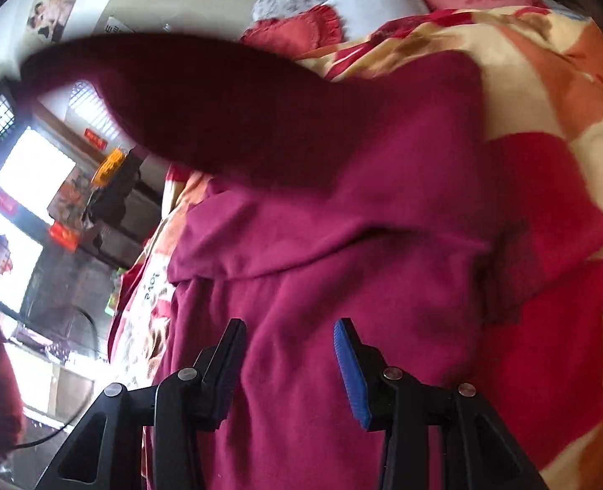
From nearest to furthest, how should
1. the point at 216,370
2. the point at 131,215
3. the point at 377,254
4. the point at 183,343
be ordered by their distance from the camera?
the point at 216,370
the point at 377,254
the point at 183,343
the point at 131,215

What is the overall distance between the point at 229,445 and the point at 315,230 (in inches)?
7.01

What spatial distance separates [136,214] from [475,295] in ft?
8.83

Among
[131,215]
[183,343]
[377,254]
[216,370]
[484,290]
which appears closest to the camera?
[216,370]

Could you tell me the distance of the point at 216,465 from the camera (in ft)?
0.46

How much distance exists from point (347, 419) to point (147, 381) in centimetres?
28.5

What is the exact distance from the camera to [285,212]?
23.1 centimetres

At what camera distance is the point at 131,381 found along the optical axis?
0.29 metres

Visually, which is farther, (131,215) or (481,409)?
(131,215)

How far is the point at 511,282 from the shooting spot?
0.334 feet

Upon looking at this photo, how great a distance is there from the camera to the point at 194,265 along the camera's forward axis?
0.28 metres

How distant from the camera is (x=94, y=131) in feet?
5.21

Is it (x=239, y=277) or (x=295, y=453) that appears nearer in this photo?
(x=295, y=453)

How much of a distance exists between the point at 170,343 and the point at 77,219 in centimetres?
198.8

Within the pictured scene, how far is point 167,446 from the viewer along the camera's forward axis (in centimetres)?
4.2

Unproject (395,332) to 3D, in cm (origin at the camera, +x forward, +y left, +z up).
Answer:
(12.6, -5.1, -4.7)

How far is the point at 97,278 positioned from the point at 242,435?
2497 mm

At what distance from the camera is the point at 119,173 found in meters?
1.29

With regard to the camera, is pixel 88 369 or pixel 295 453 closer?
pixel 295 453

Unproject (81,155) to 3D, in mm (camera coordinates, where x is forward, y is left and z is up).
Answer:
(1646, 2037, 885)

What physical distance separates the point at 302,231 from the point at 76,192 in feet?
7.22

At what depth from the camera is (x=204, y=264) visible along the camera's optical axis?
0.27 meters

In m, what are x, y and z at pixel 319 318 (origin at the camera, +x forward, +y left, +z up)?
(0.164, -0.012, -0.048)
